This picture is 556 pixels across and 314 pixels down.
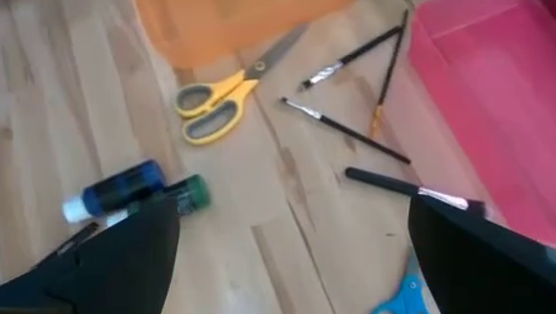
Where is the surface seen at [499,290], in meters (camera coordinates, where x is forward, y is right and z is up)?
(0.075, 0.040, -0.024)

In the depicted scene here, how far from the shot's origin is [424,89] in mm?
447

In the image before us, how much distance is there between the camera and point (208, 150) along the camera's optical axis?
43.8 centimetres

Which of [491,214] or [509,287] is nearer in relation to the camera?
[509,287]

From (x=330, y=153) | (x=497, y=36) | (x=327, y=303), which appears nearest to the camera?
(x=327, y=303)

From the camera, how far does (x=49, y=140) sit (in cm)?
45.2

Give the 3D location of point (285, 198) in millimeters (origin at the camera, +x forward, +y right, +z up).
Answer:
(417, 7, -41)

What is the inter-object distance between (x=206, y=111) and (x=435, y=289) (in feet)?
1.23

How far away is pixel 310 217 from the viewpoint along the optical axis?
41.0 cm

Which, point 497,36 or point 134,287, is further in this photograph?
point 497,36

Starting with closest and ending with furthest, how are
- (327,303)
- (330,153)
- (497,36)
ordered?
1. (327,303)
2. (330,153)
3. (497,36)

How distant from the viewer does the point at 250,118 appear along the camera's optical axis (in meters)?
0.45

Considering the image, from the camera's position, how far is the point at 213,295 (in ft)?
1.28

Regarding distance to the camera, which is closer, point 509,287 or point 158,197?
point 509,287

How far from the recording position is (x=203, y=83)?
465 millimetres

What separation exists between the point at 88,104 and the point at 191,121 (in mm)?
130

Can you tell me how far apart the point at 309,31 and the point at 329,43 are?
28 millimetres

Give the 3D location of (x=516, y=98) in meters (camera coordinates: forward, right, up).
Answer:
(0.438, 0.253, 0.063)

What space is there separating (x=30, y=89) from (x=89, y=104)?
3.22 inches

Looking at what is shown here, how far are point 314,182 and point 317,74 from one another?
0.12m

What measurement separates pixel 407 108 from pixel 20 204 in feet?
1.41

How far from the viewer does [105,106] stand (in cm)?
46.3

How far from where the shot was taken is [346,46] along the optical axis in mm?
470
